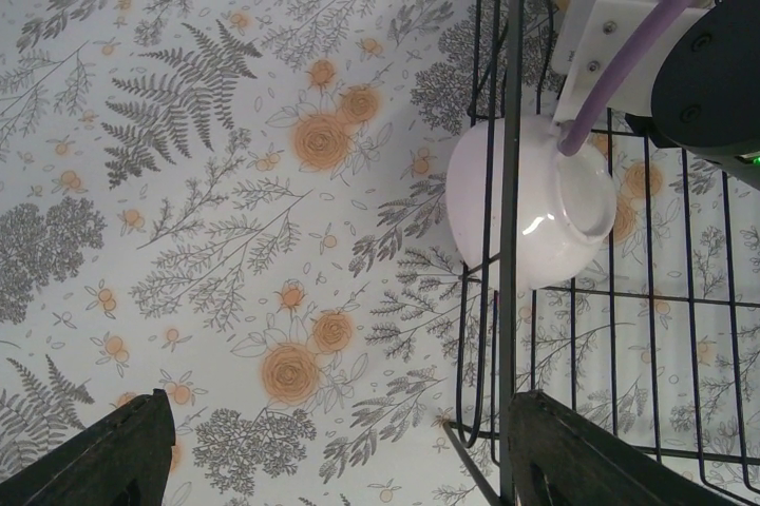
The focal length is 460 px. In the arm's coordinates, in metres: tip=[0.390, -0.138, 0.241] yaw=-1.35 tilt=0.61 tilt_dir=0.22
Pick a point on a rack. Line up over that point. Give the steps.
Rack: pixel (733, 464)
Where the gripper would land: (337, 359)
Offset right in the picture ≈ 0.268 m
Offset up in the picture ≈ -0.072 m
Picture right, in the arm's axes = (cos(yaw), sin(yaw)) = (cos(-1.35), sin(-1.35)) = (0.219, -0.976)
Picture up, in the arm's axes = (-sin(yaw), cos(yaw)) = (0.976, 0.219)
Move = offset right × picture right + offset up × picture up = 0.268 × (0.219, -0.976) + (-0.072) × (0.976, 0.219) = (-0.012, -0.277) m
New position = tip + move = (0.390, -0.138) + (-0.012, -0.277) = (0.378, -0.415) m
Length of the move = √((-0.012)² + (-0.277)²) = 0.277 m
Lined up already (within 0.02 m)? 0.277 ≥ 0.02, so no
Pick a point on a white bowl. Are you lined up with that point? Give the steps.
White bowl: pixel (568, 194)
Where the gripper would land: (337, 359)
Offset right in the picture ≈ 0.124 m
Offset up in the picture ≈ 0.090 m
Picture right, in the arm's axes = (cos(yaw), sin(yaw)) = (cos(-1.35), sin(-1.35)) = (0.219, -0.976)
Picture up, in the arm's axes = (-sin(yaw), cos(yaw)) = (0.976, 0.219)
Move = offset right × picture right + offset up × picture up = 0.124 × (0.219, -0.976) + 0.090 × (0.976, 0.219) = (0.115, -0.101) m
New position = tip + move = (0.390, -0.138) + (0.115, -0.101) = (0.505, -0.239) m
Length of the move = √(0.115² + (-0.101)²) = 0.153 m
Lined up (within 0.02 m)? 0.153 ≥ 0.02, so no
